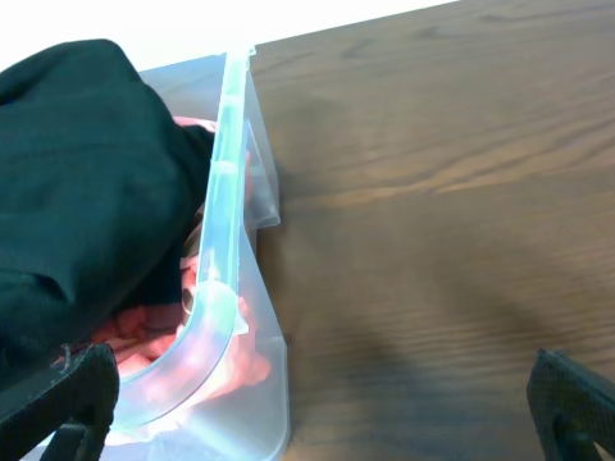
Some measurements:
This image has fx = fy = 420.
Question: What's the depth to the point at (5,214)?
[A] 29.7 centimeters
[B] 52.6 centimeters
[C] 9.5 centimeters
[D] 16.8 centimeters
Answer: D

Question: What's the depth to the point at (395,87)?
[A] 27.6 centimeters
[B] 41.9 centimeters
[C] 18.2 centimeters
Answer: B

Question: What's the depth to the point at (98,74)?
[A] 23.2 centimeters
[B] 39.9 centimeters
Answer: A

